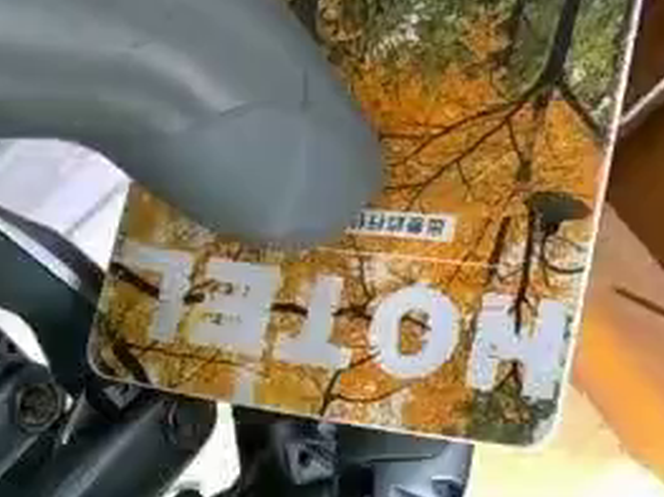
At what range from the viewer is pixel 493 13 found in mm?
123

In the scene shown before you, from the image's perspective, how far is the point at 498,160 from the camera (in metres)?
0.12

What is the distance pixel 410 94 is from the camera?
0.12 meters

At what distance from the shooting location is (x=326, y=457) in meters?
0.13

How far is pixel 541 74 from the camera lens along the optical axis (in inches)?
4.69

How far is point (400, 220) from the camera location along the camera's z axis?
120 mm

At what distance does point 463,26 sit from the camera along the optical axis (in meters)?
0.12

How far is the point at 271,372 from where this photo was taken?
122 millimetres

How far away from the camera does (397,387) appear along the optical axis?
116 mm
